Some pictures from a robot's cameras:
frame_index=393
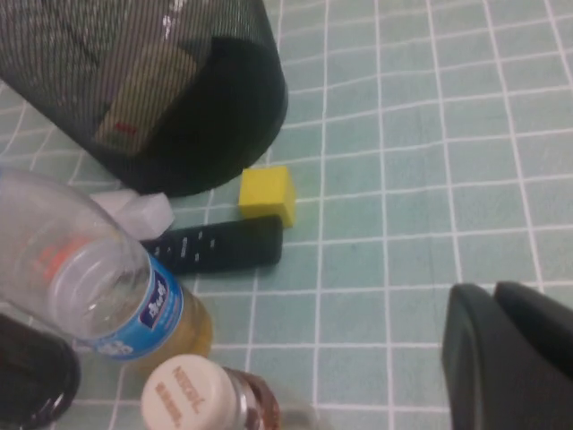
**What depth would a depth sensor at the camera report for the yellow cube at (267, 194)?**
422 millimetres

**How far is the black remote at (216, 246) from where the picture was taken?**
433 millimetres

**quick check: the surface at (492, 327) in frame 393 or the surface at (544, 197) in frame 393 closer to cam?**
the surface at (492, 327) in frame 393

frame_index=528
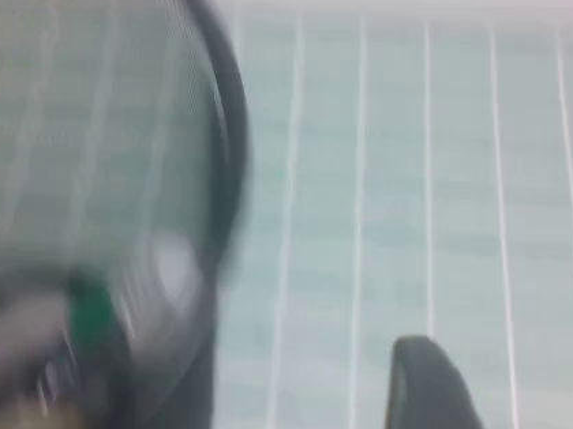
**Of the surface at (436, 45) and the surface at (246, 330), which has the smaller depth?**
the surface at (246, 330)

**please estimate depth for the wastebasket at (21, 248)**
565 millimetres

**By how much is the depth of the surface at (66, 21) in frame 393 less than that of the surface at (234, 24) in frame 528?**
325 millimetres

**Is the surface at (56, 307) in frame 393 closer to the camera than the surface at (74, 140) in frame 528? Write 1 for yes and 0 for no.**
1

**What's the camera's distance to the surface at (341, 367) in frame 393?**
374 millimetres

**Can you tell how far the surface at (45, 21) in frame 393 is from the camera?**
350 millimetres

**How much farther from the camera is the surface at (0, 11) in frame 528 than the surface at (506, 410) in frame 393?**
621 millimetres

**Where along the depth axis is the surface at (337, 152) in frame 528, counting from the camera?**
611 millimetres

